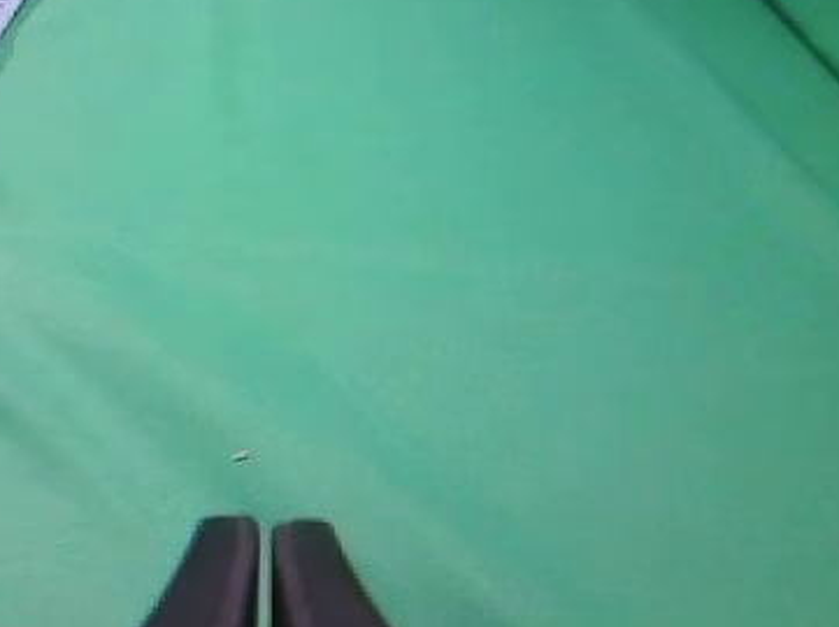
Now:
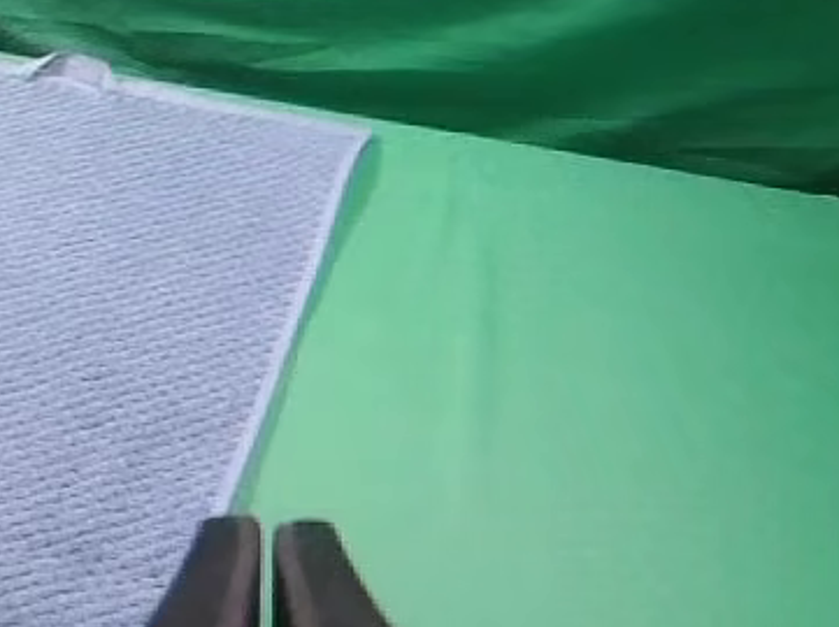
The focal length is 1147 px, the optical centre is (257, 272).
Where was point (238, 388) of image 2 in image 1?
out of view
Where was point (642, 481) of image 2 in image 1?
[390, 103]
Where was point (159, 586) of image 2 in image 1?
out of view
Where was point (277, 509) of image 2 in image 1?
out of view
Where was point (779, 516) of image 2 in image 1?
[527, 118]
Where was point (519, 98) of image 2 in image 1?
out of view
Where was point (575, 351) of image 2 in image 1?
[314, 24]
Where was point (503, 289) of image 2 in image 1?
out of view
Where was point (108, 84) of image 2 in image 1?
out of view
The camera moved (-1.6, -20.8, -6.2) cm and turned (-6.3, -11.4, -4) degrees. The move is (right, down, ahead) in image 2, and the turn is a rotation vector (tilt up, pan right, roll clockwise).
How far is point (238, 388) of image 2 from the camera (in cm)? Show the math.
In image 1: out of view, so can't triangulate
Depth ≈ 55.4 cm
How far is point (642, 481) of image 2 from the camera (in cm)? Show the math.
In image 1: (390, 103)
Lens distortion: small
With the camera's turn undone = (390, 103) rotated by (6.3, 11.4, 4) degrees = (653, -21)
Shift in y = -21 − 481 = -502 px
Pixels from centre = -21 − 272 = -293 px
Depth = (focal length × move down − pixels from centre × move ahead) / shift = (1147 × (-20.8) − (-293) × (-6.2)) / (-502) = (-23857.6 − 1816.6) / (-502) = -25674.2 / (-502) = 51.1 cm
